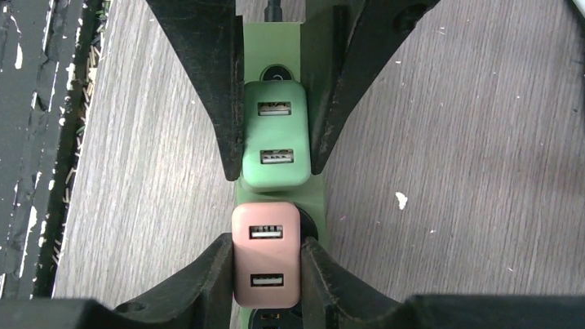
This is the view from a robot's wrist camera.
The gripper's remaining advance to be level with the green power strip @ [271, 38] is 9 cm.
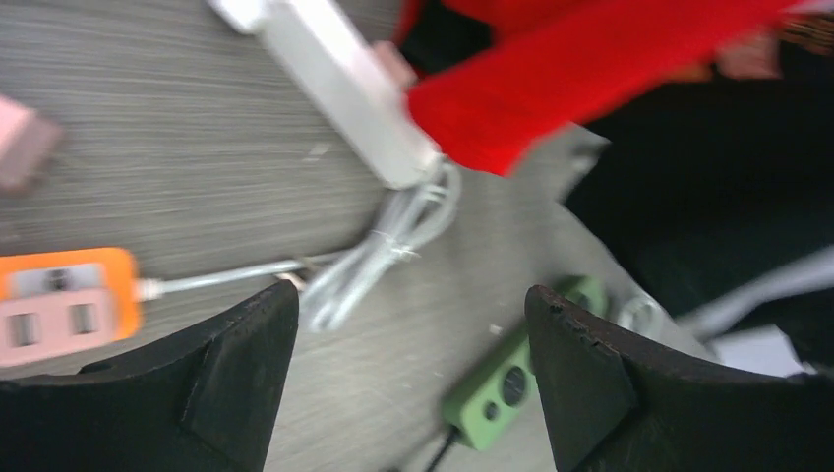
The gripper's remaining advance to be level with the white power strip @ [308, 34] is 21 cm.
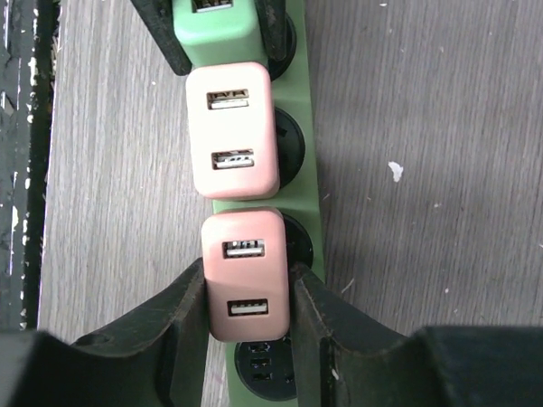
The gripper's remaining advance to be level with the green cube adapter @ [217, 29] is 3 cm.
